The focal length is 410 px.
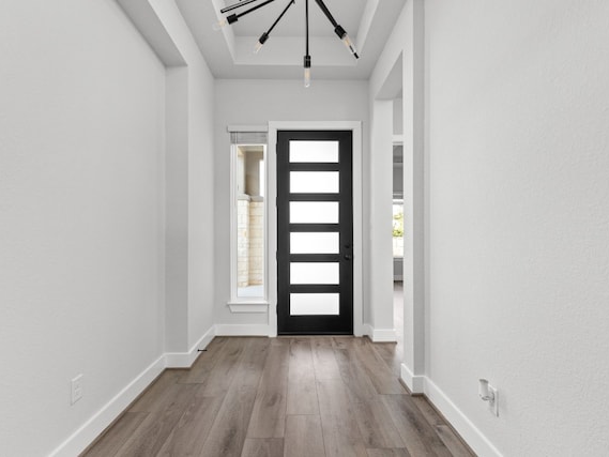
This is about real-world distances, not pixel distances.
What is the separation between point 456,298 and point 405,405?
2.72 feet

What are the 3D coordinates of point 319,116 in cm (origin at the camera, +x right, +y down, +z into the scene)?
(16, -122, 439)

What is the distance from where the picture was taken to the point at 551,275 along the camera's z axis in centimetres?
145

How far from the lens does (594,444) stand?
127 centimetres

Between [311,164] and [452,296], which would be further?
[311,164]

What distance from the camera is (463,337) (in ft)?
7.10

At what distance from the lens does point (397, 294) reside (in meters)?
7.86

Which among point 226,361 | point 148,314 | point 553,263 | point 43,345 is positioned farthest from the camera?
point 226,361

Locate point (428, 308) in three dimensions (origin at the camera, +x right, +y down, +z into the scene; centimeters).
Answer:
(82, 53, 271)

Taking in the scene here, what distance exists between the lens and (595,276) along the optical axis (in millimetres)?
1257

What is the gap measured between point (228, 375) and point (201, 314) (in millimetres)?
824

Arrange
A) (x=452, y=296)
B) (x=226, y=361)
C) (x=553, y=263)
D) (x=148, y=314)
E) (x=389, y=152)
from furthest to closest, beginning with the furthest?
(x=389, y=152), (x=226, y=361), (x=148, y=314), (x=452, y=296), (x=553, y=263)

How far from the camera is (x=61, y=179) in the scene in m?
1.83

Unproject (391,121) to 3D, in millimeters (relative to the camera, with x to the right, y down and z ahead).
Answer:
(892, -1103, 4196)

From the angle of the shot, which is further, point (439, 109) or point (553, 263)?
point (439, 109)

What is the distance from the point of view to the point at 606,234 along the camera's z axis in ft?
4.00

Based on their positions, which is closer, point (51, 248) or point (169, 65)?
point (51, 248)

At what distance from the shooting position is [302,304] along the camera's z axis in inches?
174

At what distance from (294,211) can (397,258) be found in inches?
228

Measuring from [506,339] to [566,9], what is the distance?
126cm

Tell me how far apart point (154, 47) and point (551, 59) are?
263 cm

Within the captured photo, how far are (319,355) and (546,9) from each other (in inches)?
119

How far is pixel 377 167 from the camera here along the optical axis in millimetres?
4186
